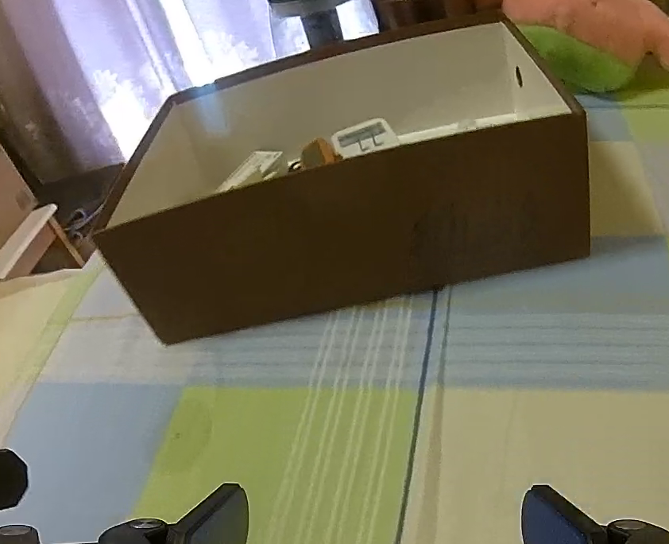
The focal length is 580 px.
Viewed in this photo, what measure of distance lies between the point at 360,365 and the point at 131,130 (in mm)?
1797

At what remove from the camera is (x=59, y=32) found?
1710mm

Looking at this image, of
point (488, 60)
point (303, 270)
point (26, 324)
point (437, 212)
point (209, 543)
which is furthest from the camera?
point (26, 324)

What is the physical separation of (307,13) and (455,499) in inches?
20.79

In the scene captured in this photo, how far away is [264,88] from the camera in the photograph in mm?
583

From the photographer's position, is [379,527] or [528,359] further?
[528,359]

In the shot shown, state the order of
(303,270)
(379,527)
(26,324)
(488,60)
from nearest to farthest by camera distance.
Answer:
(379,527)
(303,270)
(488,60)
(26,324)

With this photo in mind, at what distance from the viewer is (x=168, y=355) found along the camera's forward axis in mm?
460

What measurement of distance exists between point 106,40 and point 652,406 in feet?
6.151

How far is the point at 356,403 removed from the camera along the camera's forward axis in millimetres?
371

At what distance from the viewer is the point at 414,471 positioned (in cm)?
31.9

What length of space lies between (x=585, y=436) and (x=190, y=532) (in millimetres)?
269

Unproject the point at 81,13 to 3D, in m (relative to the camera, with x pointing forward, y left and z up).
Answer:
(1.655, 0.811, 0.841)

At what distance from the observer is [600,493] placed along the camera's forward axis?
27.1cm

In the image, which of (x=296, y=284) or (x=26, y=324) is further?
(x=26, y=324)

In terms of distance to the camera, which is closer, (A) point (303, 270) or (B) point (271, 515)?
(B) point (271, 515)

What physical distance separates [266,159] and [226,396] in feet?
0.921

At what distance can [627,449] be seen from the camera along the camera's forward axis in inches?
11.19

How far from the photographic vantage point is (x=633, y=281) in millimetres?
375

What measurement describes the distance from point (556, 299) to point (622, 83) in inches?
12.57

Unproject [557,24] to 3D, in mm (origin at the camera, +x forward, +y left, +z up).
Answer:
(535, -216, 257)

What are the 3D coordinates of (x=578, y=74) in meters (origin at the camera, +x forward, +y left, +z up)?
(0.561, -0.247, 0.213)

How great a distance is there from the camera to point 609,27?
51.6cm
